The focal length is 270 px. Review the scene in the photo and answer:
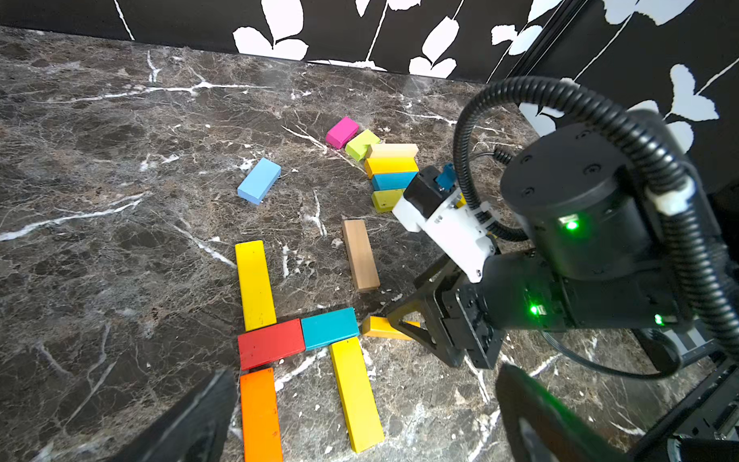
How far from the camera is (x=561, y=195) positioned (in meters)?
0.128

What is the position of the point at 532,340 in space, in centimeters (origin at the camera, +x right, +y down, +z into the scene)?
(22.9, 14.4, 39.1)

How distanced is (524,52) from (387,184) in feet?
2.169

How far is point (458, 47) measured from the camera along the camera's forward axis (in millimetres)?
671

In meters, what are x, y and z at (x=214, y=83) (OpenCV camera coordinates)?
(-0.248, -0.219, 0.419)

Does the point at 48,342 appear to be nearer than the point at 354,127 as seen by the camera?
Yes

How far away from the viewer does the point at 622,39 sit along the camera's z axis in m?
0.599

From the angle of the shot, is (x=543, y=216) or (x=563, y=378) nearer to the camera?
(x=543, y=216)

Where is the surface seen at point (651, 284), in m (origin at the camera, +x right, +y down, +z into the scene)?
(0.149, 0.026, 0.148)

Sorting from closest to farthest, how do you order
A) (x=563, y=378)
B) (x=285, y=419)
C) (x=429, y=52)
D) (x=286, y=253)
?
(x=285, y=419), (x=286, y=253), (x=563, y=378), (x=429, y=52)

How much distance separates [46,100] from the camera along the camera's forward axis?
1.036 ft

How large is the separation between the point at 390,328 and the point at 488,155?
443 mm

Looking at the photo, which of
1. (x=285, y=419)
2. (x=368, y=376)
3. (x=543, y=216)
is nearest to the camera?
(x=543, y=216)

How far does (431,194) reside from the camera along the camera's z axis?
217 millimetres

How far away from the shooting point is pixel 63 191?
0.907ft

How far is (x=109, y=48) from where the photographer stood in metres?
0.383

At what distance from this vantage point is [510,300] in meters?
0.201

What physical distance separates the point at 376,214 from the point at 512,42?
652 mm

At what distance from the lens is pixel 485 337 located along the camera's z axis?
0.212m

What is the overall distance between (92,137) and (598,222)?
1.601 feet

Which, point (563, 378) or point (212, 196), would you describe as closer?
point (212, 196)

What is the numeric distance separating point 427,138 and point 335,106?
0.189 metres

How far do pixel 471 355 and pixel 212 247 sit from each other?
0.281m
